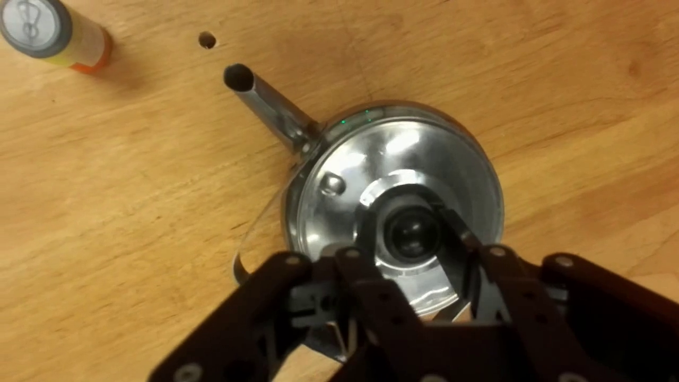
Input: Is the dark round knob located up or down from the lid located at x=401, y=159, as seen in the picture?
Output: Down.
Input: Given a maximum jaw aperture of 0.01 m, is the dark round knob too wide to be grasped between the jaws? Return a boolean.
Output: True
